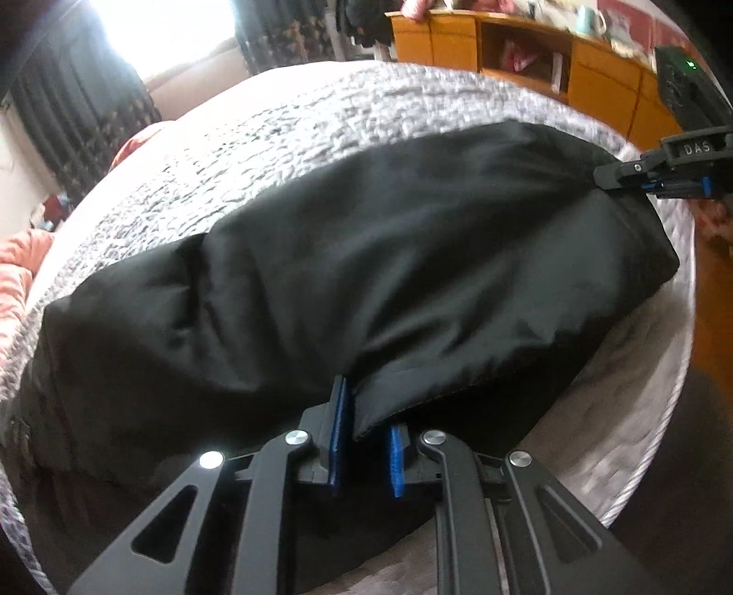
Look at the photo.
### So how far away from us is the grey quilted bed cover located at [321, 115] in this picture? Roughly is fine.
14 in

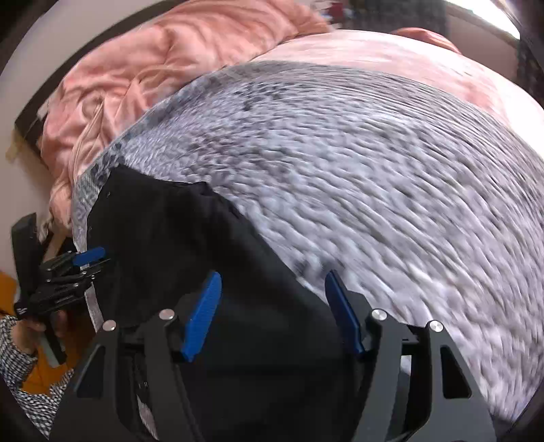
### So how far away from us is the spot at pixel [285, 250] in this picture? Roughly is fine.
7 in

